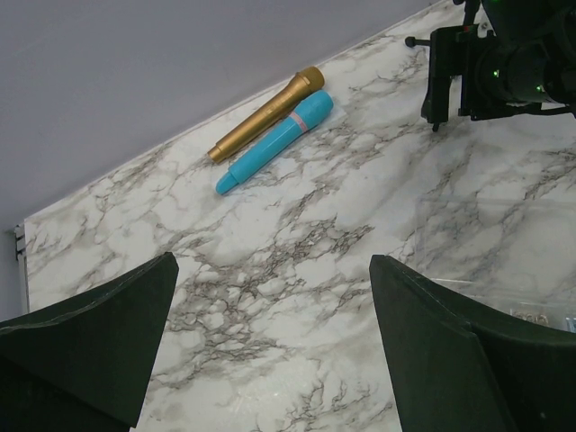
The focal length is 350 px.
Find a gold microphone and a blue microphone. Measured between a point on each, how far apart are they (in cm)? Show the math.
Gold microphone: pixel (307, 81), depth ≈ 57.7 cm
Blue microphone: pixel (315, 108), depth ≈ 55.9 cm
Offset in the image plane ≈ 5.2 cm
Depth offset = 57.7 − 55.9 = 1.8 cm
Total distance = √(offset in the image plane² + depth offset²) = √(5.2² + 1.8²) = 5.5 cm
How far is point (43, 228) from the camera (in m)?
0.637
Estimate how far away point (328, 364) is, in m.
0.440
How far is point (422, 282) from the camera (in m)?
0.109
